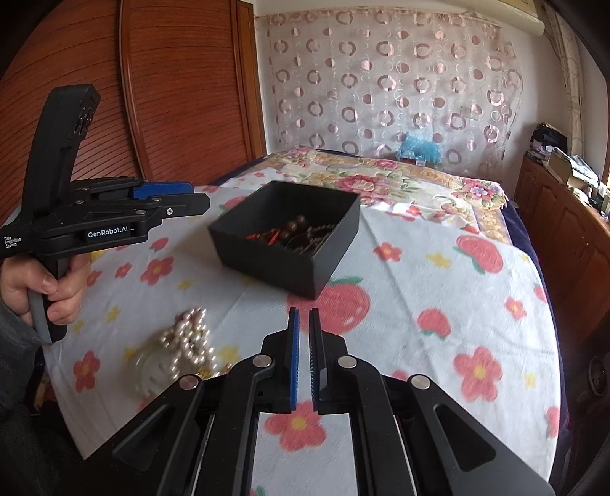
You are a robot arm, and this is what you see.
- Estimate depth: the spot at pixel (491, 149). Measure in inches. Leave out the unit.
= 51.6
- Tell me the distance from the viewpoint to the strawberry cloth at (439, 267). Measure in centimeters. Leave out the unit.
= 24.1
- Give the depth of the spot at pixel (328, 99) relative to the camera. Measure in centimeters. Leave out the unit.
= 173.4
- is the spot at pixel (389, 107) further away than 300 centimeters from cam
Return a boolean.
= false
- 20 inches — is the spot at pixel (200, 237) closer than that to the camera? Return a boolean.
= true
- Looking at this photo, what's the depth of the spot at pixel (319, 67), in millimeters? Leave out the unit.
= 1555
